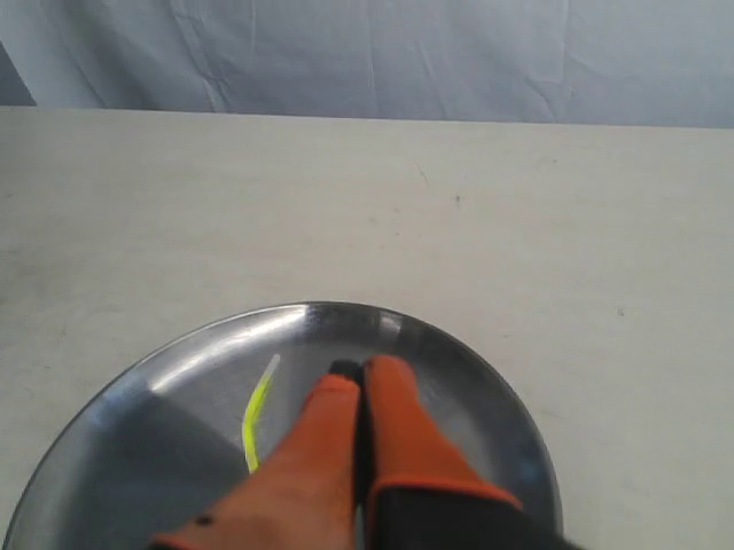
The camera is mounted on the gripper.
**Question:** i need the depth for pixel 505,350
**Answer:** about 35.9 cm

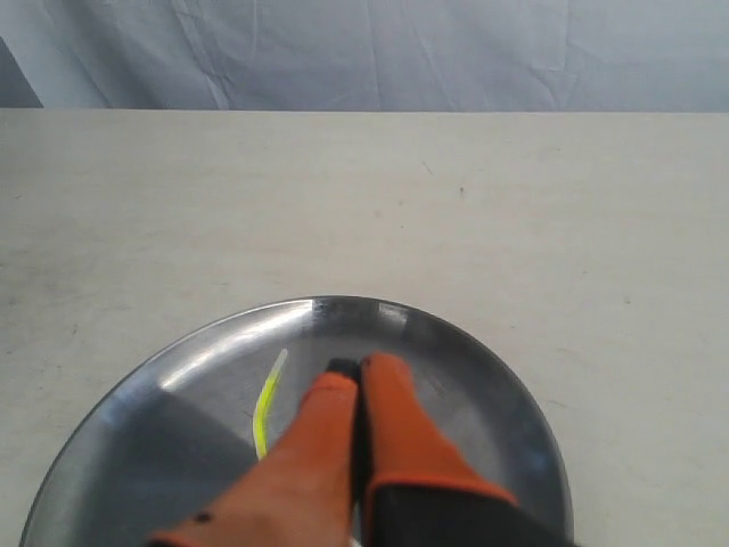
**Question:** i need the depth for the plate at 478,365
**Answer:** about 32.7 cm

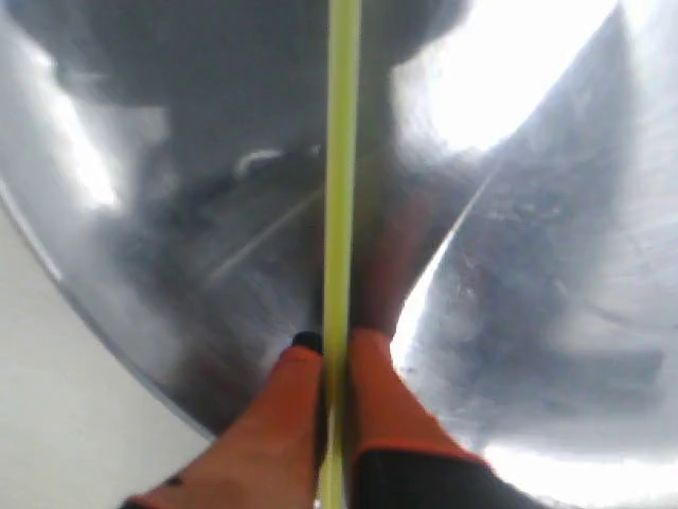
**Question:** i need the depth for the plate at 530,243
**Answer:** about 11.2 cm

